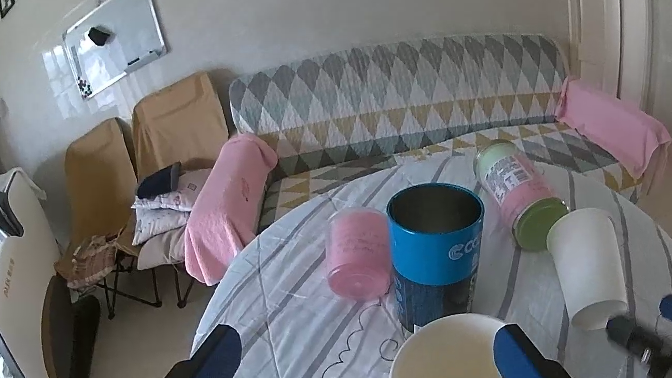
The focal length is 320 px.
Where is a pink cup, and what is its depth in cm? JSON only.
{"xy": [359, 263], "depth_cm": 25.9}
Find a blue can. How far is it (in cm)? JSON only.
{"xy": [437, 221], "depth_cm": 22.0}
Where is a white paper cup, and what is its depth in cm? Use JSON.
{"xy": [584, 247], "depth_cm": 21.7}
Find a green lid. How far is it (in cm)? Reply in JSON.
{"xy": [532, 228], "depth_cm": 27.0}
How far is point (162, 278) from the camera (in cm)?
145.7
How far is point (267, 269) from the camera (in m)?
0.337
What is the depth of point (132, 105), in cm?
114.4
